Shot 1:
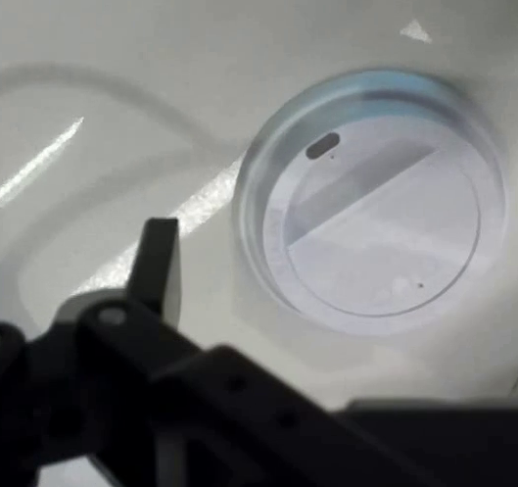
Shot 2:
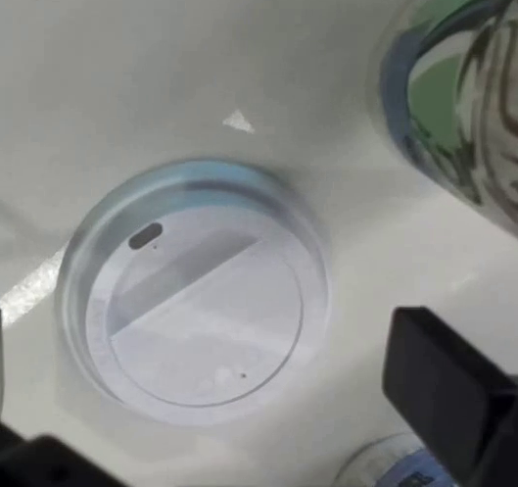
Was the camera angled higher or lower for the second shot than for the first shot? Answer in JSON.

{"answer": "higher"}

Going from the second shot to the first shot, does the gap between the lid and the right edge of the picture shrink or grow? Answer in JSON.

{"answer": "shrink"}

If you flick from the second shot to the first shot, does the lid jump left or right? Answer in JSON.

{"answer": "right"}

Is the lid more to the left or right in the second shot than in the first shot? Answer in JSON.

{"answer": "left"}

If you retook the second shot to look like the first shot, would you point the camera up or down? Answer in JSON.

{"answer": "down"}

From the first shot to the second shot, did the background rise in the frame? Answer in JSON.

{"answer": "no"}

